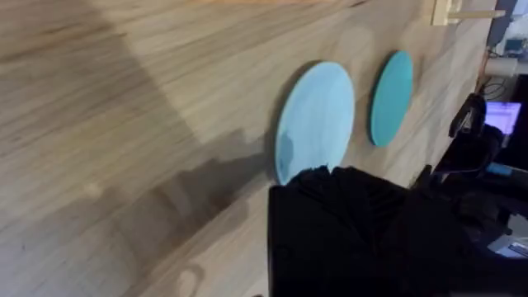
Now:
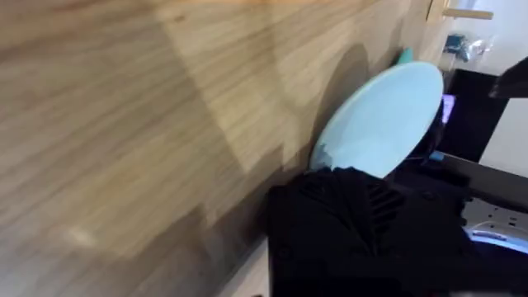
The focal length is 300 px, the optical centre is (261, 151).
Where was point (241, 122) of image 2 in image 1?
[191, 105]
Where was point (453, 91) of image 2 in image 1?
[516, 98]
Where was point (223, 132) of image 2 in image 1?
[176, 110]
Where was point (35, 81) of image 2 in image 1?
[34, 68]
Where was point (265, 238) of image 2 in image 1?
[238, 208]
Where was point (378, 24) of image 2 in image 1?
[348, 30]
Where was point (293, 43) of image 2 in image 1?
[236, 47]
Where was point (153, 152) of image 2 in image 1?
[115, 117]
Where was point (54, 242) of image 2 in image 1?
[50, 163]
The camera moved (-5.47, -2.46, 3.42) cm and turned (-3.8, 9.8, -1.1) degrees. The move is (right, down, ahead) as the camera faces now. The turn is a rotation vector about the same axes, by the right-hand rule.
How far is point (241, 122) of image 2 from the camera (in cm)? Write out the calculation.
Same point in image 1: (191, 105)
Lens distortion: small
Without the rotation = (191, 105) rotated by (3.8, -9.8, 1.1) degrees = (134, 79)
Shift in x = 134 − 241 = -107 px
Pixels from centre = 134 − 261 = -127 px
Depth = (focal length × move right − pixels from centre × move ahead) ÷ shift = (300 × (-5.47) − (-127) × 3.42) ÷ (-107) = (-1641 − (-434.34)) ÷ (-107) = -1206.66 ÷ (-107) = 11.3 cm
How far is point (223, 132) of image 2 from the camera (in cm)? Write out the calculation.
Same point in image 1: (176, 110)
Lens distortion: small
Without the rotation = (176, 110) rotated by (3.8, -9.8, 1.1) degrees = (117, 84)
Shift in x = 117 − 223 = -106 px
Pixels from centre = 117 − 261 = -144 px
Depth = (focal length × move right − pixels from centre × move ahead) ÷ shift = (300 × (-5.47) − (-144) × 3.42) ÷ (-106) = (-1641 − (-492.48)) ÷ (-106) = -1148.52 ÷ (-106) = 10.8 cm
